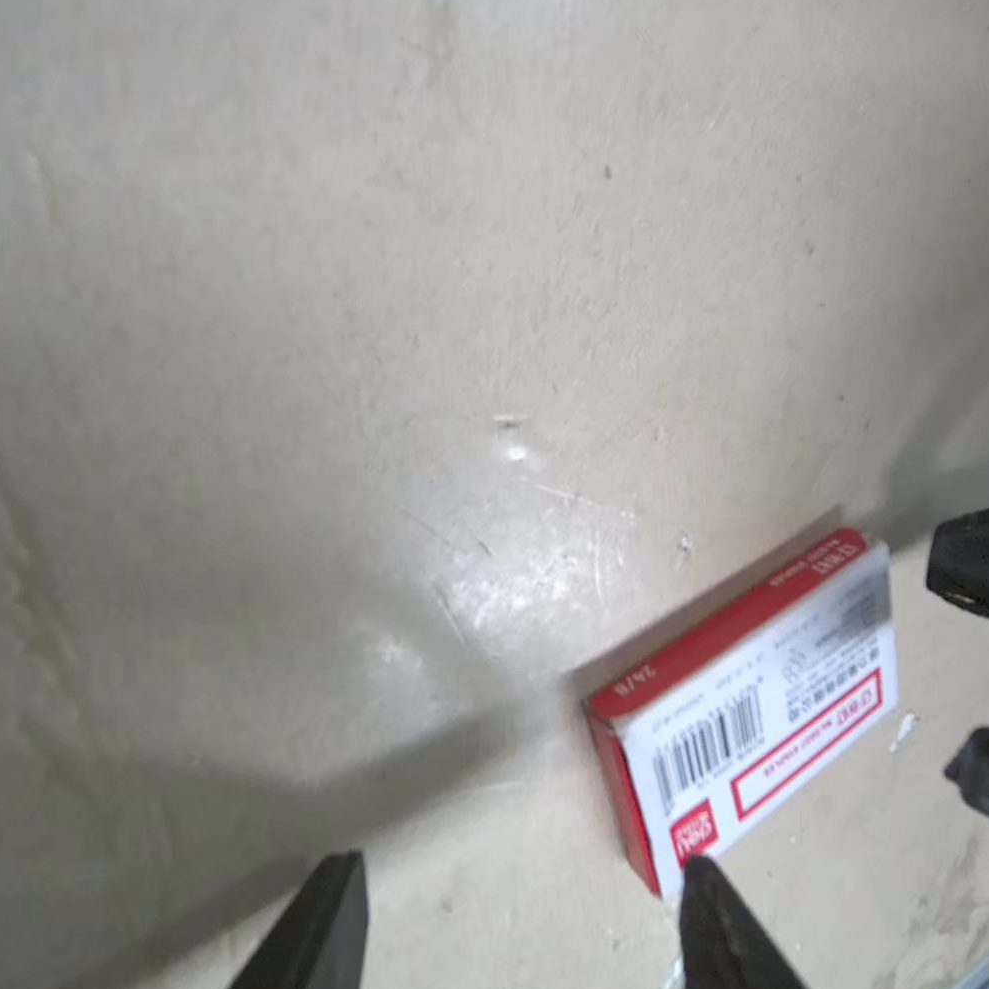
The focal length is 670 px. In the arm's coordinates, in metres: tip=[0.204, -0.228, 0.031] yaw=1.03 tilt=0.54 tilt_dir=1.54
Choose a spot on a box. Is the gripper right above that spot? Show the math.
Box: pixel (731, 716)
Going straight down, the gripper lands at: (453, 813)
Offset right in the picture ≈ 0.052 m
Offset up in the picture ≈ 0.008 m
Picture right, in the arm's axes = (cos(yaw), sin(yaw)) = (cos(1.03), sin(1.03)) = (0.515, 0.857)
Picture up, in the arm's axes = (-sin(yaw), cos(yaw)) = (-0.857, 0.515)
Move = offset right × picture right + offset up × picture up = 0.052 × (0.515, 0.857) + 0.008 × (-0.857, 0.515) = (0.020, 0.049) m
Target = tip + move = (0.204, -0.228) + (0.020, 0.049) = (0.224, -0.179) m
Distance to move = √(0.020² + 0.049²) = 0.053 m
Lined up (within 0.02 m)? 0.053 ≥ 0.02, so no
